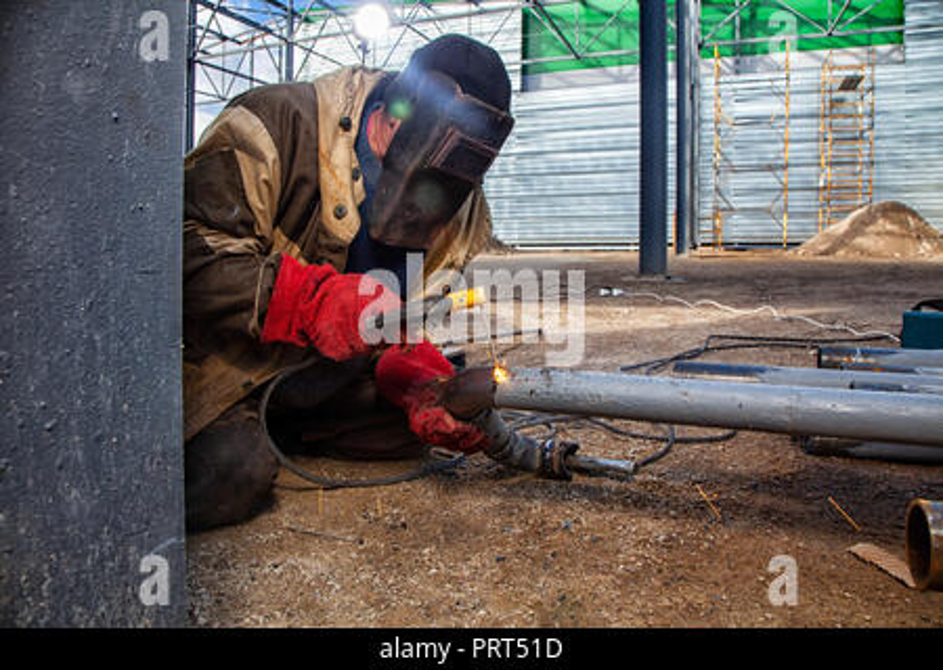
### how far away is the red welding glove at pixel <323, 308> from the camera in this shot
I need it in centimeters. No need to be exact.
~150 centimeters

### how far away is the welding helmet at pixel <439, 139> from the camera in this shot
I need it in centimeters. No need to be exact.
~160 centimeters

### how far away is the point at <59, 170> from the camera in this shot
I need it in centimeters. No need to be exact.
~103 centimeters

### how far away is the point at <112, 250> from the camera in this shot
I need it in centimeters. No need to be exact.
~107 centimeters

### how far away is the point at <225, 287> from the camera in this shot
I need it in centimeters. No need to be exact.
~153 centimeters

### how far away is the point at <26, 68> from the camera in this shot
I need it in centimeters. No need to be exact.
~101 centimeters

